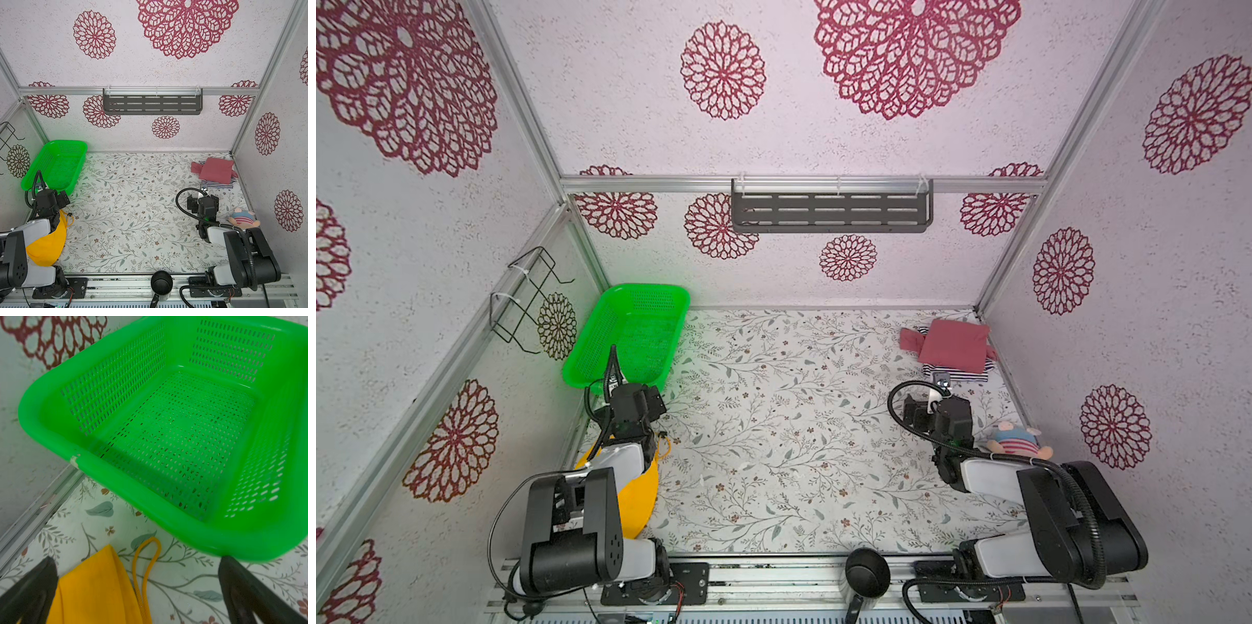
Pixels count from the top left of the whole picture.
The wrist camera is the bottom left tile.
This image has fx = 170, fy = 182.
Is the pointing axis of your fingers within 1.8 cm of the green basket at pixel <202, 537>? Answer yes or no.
No.

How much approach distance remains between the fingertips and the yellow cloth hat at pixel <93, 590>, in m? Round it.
0.03 m.

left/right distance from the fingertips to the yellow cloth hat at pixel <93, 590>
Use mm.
41 mm left.

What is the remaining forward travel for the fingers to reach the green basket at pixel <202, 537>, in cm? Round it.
1 cm.

